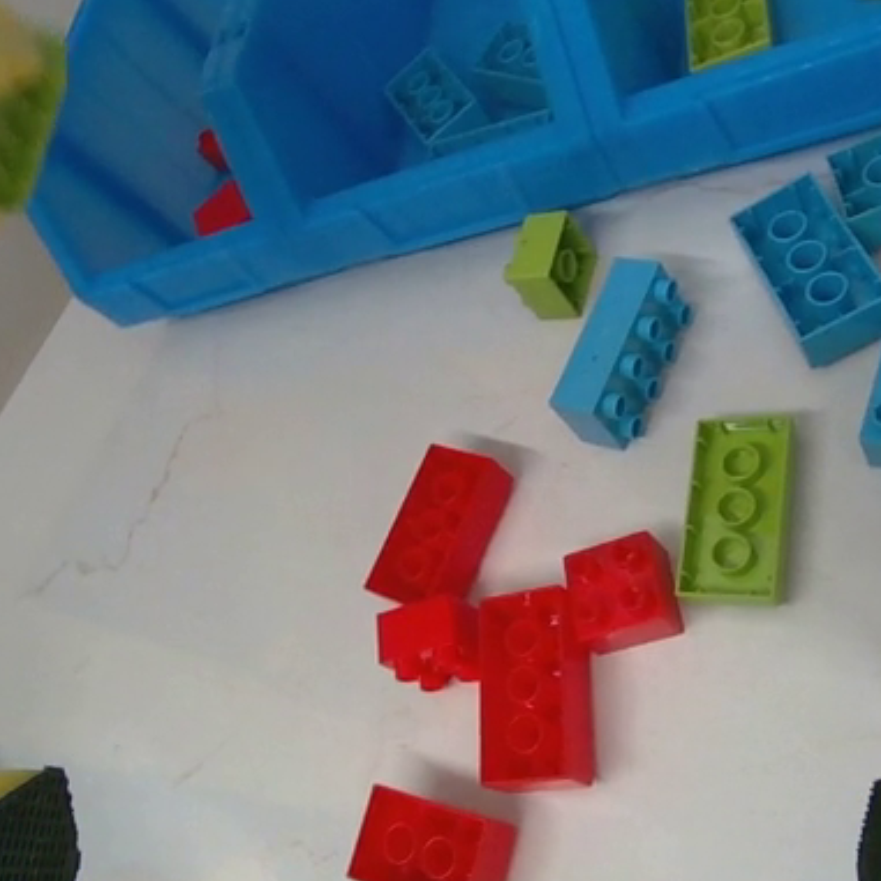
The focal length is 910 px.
<question>width of the narrow green brick at 731,563? (in centimetres) Return JSON.</question>
<answer>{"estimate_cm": 3.3}</answer>
<question>I'm wondering how far the small green brick at 551,264 is from the narrow green brick at 731,563. (in centimetres) Return JSON.</question>
<answer>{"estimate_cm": 13.8}</answer>
